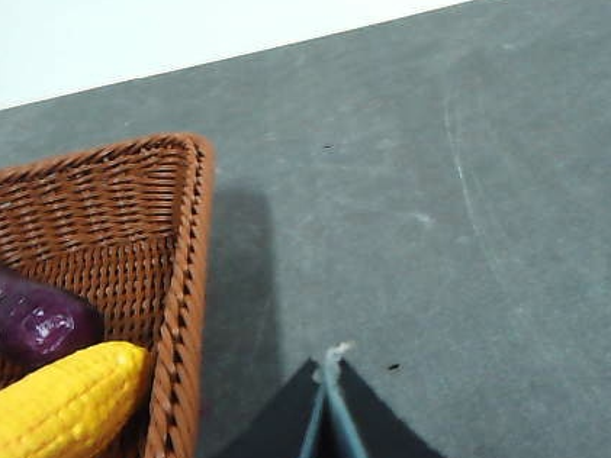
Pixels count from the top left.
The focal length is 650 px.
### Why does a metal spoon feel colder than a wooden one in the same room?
Metal conducts heat away from your hand faster than wood does.

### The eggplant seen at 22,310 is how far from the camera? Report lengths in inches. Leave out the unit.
11.2

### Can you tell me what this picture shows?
It shows part of a woven basket holding what look like an ear of corn and an eggplant, sitting on a flat surface with a blurry gripper at the bottom edge.

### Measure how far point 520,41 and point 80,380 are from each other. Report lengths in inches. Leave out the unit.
19.8

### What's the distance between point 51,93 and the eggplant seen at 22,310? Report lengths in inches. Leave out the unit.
20.0

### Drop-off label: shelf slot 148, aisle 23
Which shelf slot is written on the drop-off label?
Shelf slot 148

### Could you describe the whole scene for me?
A woven basket with a yellow corn cob and a dark, glossy eggplant inside sits at the left side of a scuffed surface. Most of the surface to the right is empty apart from a few small specks and pale scratches. A blurry gripper pokes in from the bottom, and a bright white area shows at the top left.

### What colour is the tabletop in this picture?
The tabletop is dark grey.

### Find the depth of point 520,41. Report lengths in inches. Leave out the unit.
23.5

